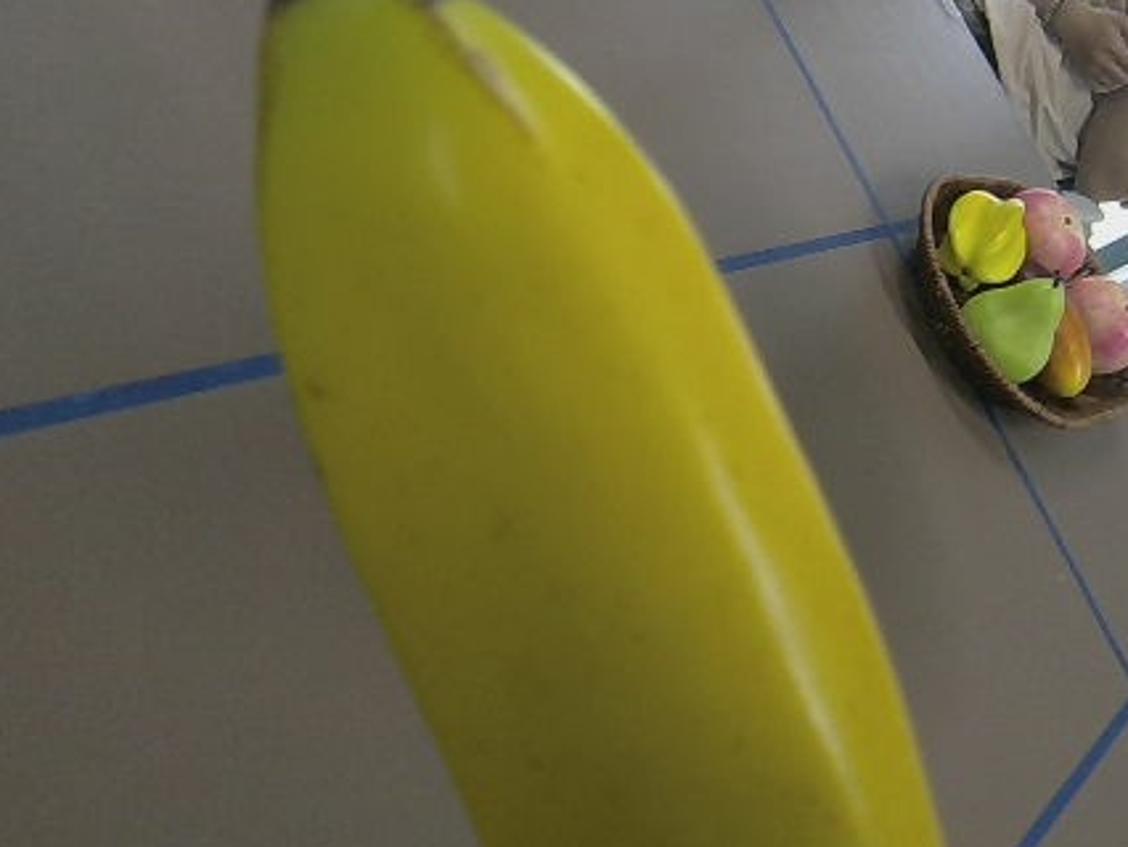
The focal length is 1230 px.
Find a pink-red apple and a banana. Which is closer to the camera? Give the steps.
Pink-red apple: at (1118, 324), depth: about 94.9 cm
Banana: at (610, 580), depth: about 11.1 cm
Depths: 11.1 < 94.9
Closer: banana
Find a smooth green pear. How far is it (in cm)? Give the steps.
Location: (1012, 321)
Endpoints: (1008, 286), (1037, 374)
Apparent size = sqrt((1037 - 1008)^2 + (374 - 286)^2) = 93 px
Actual size: about 6.8 cm
Distance = focal length * actual size / apparent size = 1230 * 6.8 / 93 = 89.9 cm
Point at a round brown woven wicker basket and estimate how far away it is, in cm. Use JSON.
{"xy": [1110, 390], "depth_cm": 99.0}
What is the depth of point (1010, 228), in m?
0.933
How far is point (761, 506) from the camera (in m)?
0.118
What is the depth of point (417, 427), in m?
0.114
